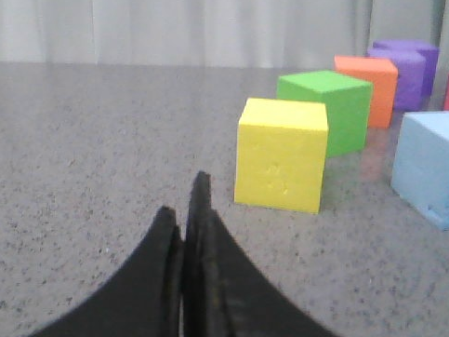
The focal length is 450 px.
Q: Is the x-value of the big orange cube located at (x=380, y=72) larger than that of the yellow cube located at (x=281, y=134) in the image? Format: JSON
A: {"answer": "yes"}
Q: To drag the big orange cube located at (x=380, y=72) away from the centre of the photo, which way should it be pulled, left or right? Format: JSON
A: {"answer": "right"}
Q: Would the big orange cube located at (x=380, y=72) need a longer hook than the yellow cube located at (x=281, y=134) to pull it in to the camera? Format: JSON
A: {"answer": "yes"}
